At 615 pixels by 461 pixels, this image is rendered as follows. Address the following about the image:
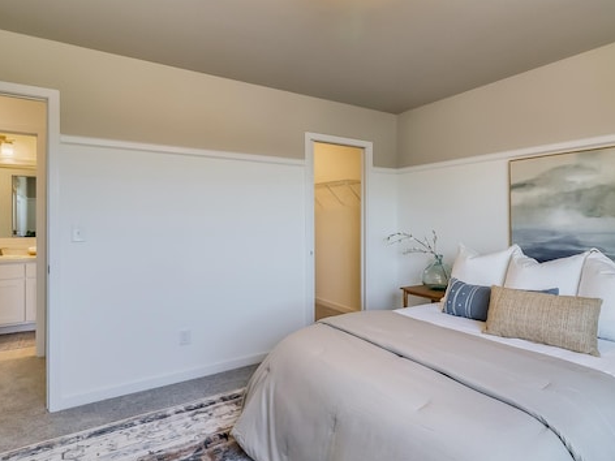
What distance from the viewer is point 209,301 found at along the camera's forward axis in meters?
3.26

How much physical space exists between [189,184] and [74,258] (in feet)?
3.04

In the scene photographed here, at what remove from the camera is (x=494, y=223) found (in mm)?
3082

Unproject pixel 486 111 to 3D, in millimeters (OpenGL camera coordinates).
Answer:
(1571, 1044, -3153)

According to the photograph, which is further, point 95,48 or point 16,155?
point 16,155

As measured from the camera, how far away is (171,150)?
3.08 m

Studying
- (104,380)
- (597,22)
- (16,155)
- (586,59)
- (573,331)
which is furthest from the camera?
(16,155)

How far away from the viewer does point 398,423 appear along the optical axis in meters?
1.27

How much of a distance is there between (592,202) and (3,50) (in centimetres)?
396

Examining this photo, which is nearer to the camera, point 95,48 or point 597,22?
point 597,22

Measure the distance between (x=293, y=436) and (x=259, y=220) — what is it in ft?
6.66

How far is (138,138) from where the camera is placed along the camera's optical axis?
298 centimetres

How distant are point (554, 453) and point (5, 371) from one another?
13.3ft

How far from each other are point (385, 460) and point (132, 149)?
2.66 m

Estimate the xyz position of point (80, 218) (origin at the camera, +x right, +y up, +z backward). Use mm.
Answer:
(-1546, 89, -2827)

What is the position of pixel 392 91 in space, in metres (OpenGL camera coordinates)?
(0.79, 1.28, -3.41)

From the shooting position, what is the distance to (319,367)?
1.75 m

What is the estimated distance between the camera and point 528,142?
2830mm

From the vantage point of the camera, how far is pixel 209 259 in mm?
3257

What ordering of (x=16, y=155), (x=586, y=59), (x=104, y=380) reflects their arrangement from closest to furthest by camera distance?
(x=586, y=59), (x=104, y=380), (x=16, y=155)

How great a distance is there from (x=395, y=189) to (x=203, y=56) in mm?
2334

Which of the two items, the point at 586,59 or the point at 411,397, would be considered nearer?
the point at 411,397

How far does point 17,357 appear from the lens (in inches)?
153
